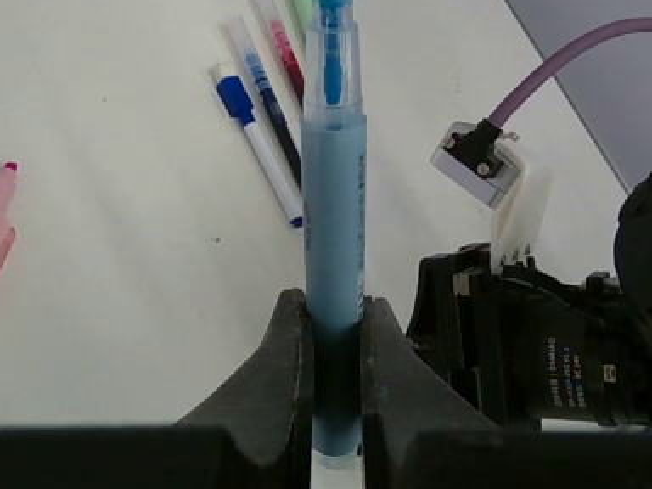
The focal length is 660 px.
dist the spot at (31, 41) to the spot at (411, 206)? (Unit: millimetres) Roughly is fine. Approximately 261 millimetres
Which is farther from the spot the photo was taken from, the spot at (430, 252) or the light blue pen located at (333, 157)? The spot at (430, 252)
Is the spot at (376, 284) out past 710 millimetres from the camera? True or false? False
Given the spot at (31, 41) and the spot at (508, 46), return the one farther from the camera. The spot at (508, 46)
Estimate the distance between the camera and the spot at (566, 70). (Unit: millimetres) Roughly is fine. Approximately 775 millimetres
